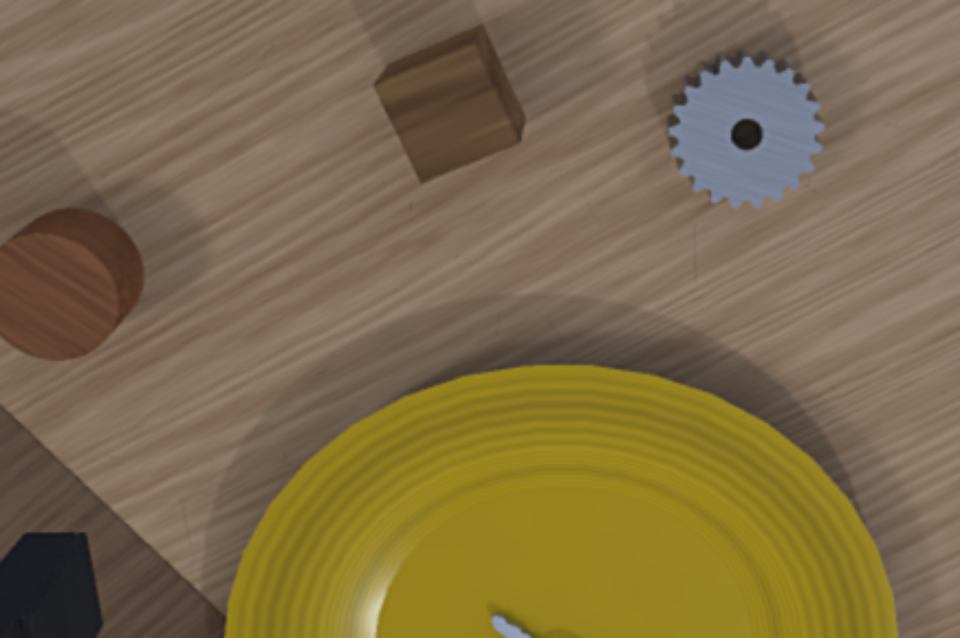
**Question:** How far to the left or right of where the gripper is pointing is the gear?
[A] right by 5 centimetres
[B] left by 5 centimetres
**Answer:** A

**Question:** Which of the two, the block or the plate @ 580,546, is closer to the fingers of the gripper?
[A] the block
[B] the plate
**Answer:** A

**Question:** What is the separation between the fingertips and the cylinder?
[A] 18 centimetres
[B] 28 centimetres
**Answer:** B

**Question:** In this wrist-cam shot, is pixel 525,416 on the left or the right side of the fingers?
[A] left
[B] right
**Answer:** A

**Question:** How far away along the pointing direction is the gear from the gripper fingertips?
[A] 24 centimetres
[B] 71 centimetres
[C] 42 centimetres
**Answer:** A

